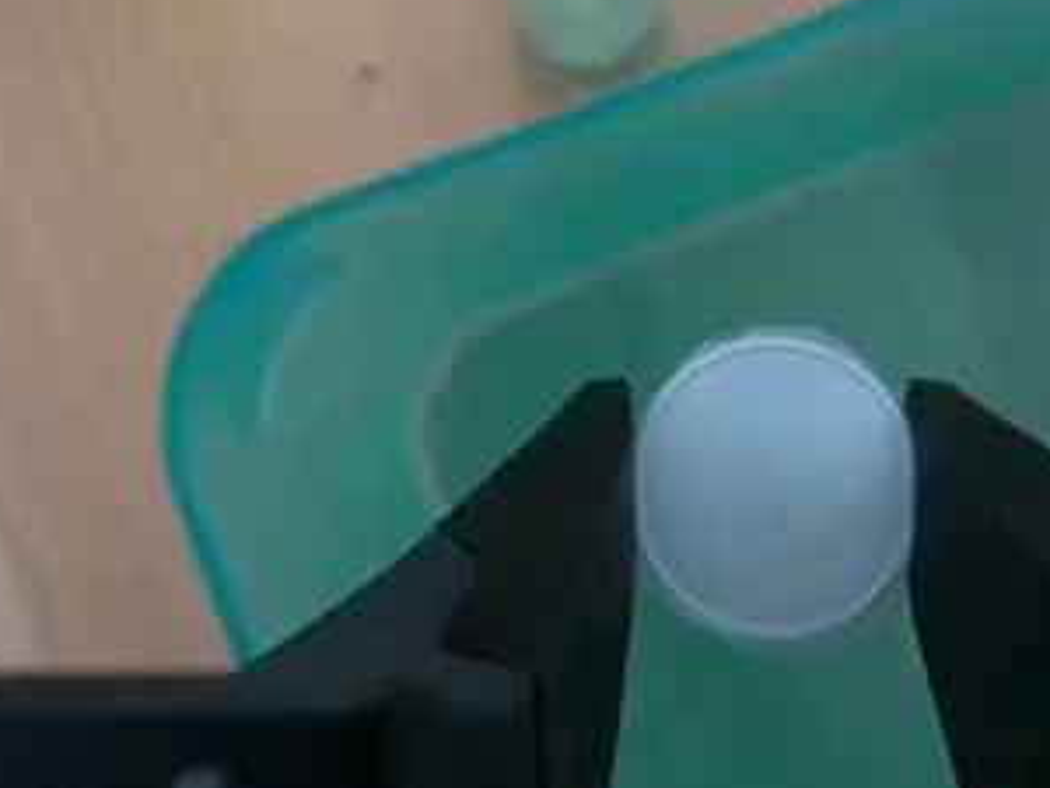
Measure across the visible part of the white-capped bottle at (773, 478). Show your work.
True size ~ 2.6 cm
Edge pixels: (773, 330), (773, 639)
Apparent size = 639 - 330 = 309 px
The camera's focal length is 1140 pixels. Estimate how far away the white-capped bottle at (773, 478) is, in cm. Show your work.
Depth = focal length * true size / apparent size = 1140 * 2.6 / 309 = 9.6 cm
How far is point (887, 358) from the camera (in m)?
0.167
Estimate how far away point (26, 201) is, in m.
0.165
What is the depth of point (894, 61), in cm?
17.1
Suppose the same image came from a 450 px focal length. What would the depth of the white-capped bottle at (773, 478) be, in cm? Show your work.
Depth = focal length * true size / apparent size = 450 * 2.6 / 309 = 3.8 cm
